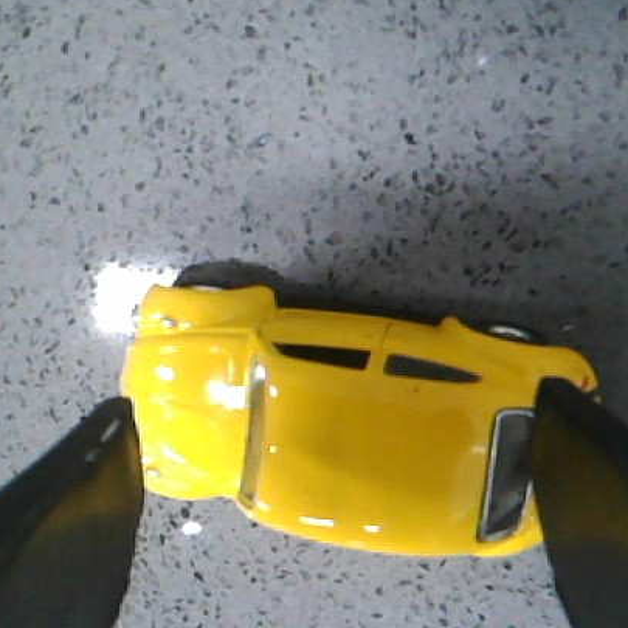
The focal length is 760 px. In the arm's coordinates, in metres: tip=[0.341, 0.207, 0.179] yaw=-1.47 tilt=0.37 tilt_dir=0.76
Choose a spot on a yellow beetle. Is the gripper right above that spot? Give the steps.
Yellow beetle: pixel (355, 430)
Spot straight below the gripper: (380, 396)
Gap right in the picture ≈ -0.005 m
Gap up in the picture ≈ -0.007 m
Picture right, in the arm's axes = (cos(yaw), sin(yaw)) = (cos(-1.47), sin(-1.47)) = (0.101, -0.995)
Picture up, in the arm's axes = (-sin(yaw), cos(yaw)) = (0.995, 0.101)
Move = gap right * picture right + gap up * picture up = -0.005 * (0.101, -0.995) + (-0.007) * (0.995, 0.101) = (-0.007, 0.004) m
Goal = tip + move = (0.341, 0.207) + (-0.007, 0.004) = (0.334, 0.211) m
Length of the move = sqrt((-0.007)^2 + 0.004^2) = 0.008 m
Lined up (within 0.02 m)? 0.008 < 0.02, so yes
